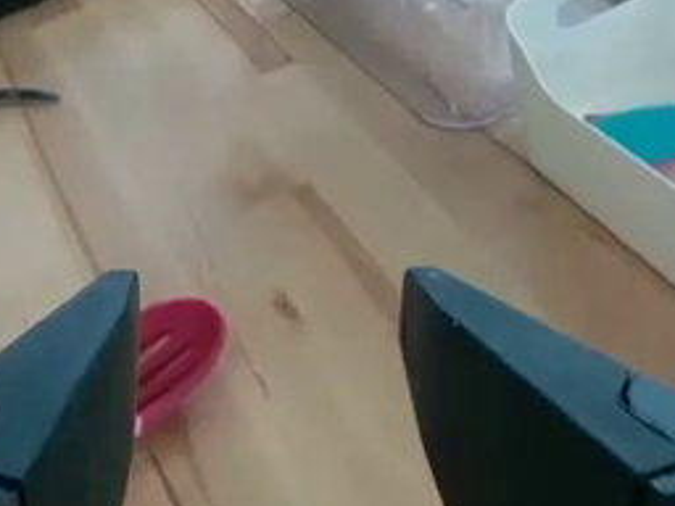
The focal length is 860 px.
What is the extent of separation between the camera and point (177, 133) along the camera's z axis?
49.9cm

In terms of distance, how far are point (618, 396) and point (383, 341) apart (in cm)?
31.1

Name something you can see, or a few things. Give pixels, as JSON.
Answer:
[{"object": "clear tray", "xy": [425, 32]}]

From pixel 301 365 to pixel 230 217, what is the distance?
10.0 centimetres

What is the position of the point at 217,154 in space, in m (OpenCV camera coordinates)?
(-0.069, -0.056, 0.482)

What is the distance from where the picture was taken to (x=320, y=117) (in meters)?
0.490

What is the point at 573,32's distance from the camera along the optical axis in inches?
16.88

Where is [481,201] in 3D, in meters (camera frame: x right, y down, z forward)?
(0.068, -0.026, 0.432)

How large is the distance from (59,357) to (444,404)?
0.138 ft

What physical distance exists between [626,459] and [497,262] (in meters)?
0.344

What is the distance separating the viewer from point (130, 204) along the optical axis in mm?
462

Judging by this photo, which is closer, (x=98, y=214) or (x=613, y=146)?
(x=613, y=146)

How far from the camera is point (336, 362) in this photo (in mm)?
382

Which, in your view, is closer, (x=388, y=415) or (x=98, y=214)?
(x=388, y=415)

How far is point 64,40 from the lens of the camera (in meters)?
0.583

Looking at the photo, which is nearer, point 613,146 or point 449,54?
point 613,146

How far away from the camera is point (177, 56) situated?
549 mm

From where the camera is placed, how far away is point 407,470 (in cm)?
34.7
